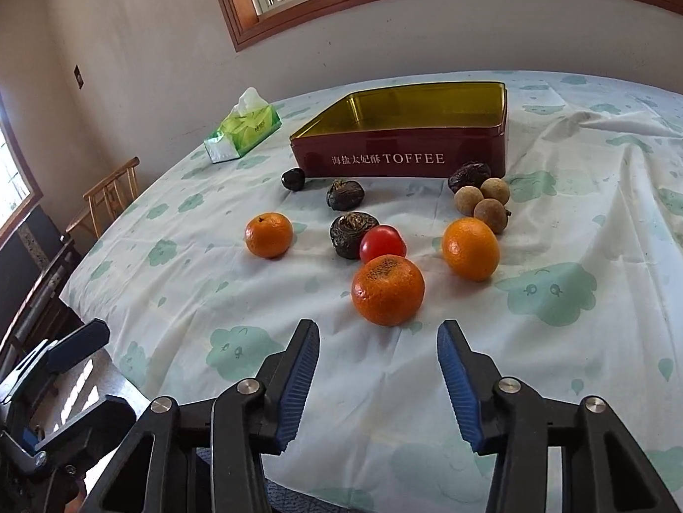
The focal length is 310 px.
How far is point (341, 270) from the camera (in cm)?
22.1
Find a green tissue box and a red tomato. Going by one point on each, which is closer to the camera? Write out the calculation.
Green tissue box: pixel (244, 126), depth ≈ 48.5 cm
Red tomato: pixel (382, 243), depth ≈ 19.7 cm
Compare the depths: 19.7 < 48.5
Answer: red tomato
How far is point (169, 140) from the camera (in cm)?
130.8
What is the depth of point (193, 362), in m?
0.185
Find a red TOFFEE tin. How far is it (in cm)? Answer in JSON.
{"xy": [403, 155], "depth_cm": 28.1}
